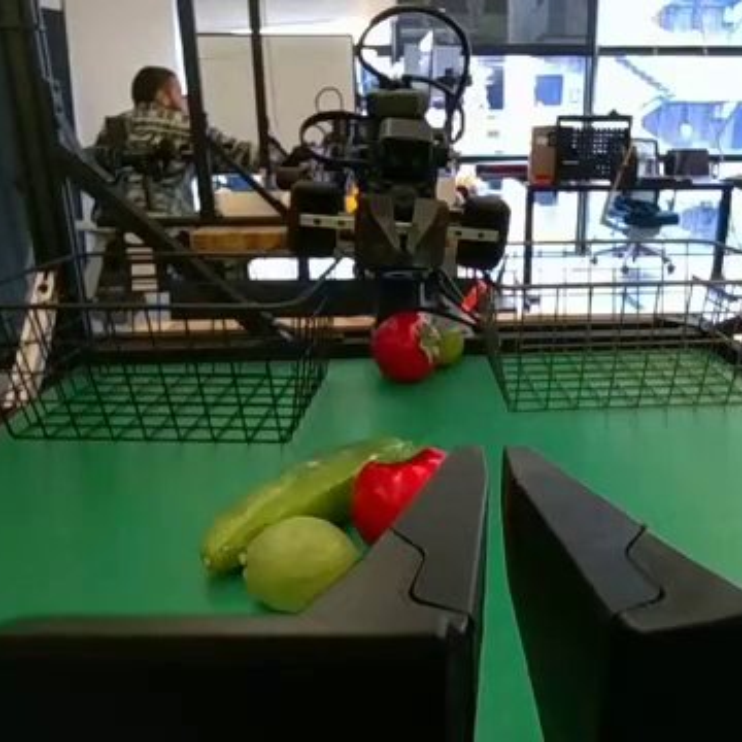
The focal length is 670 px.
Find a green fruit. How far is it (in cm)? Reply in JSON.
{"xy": [301, 555], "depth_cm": 35.4}
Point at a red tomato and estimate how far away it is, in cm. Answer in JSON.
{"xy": [388, 485], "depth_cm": 37.6}
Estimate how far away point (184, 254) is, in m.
0.755
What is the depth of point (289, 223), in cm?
56.7
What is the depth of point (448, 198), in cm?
60.4
